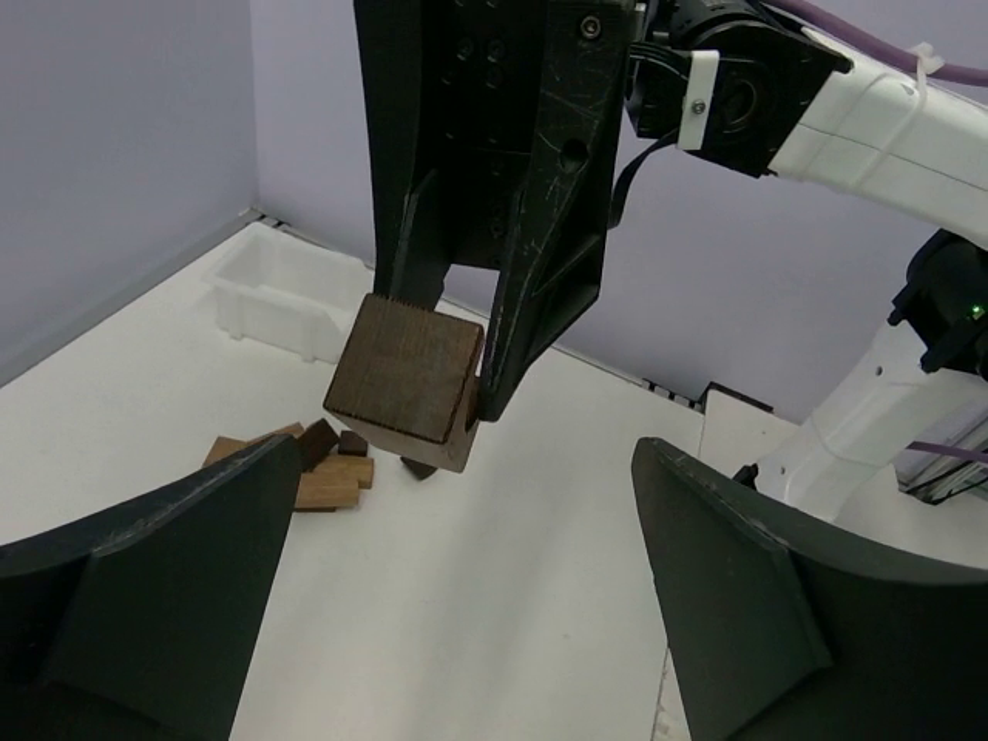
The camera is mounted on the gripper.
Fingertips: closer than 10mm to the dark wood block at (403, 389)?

No

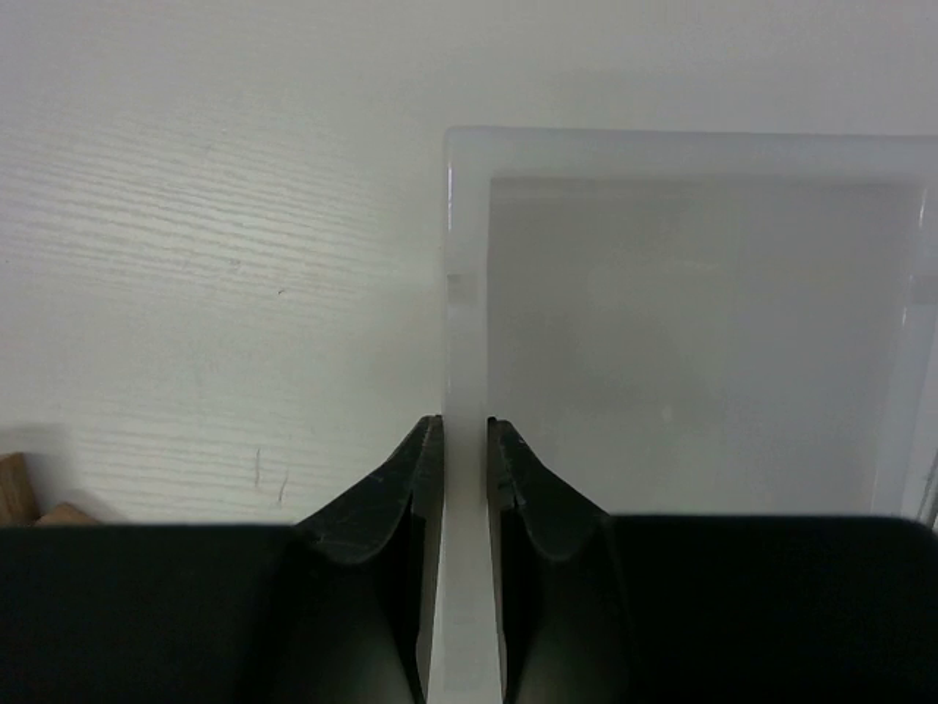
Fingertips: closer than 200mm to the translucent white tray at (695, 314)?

Yes

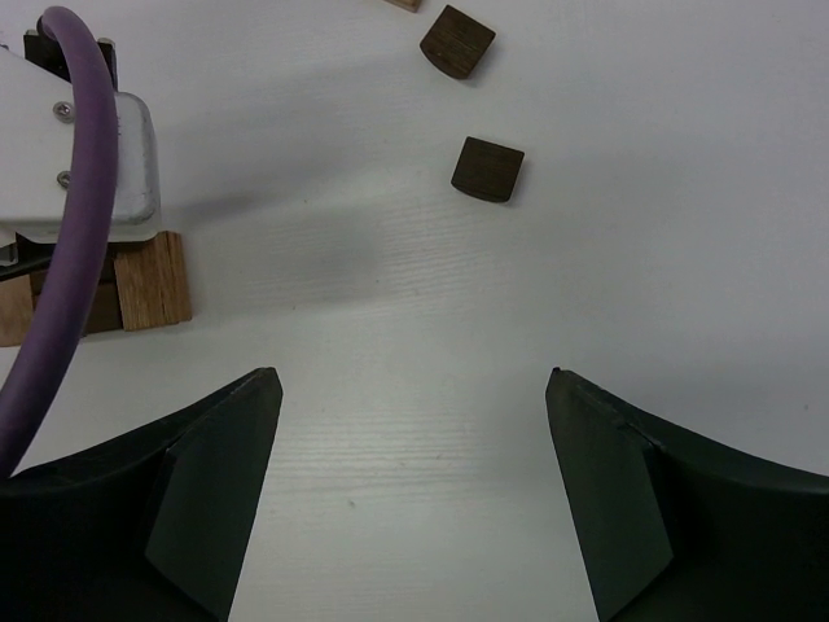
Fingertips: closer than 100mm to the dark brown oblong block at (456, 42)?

No

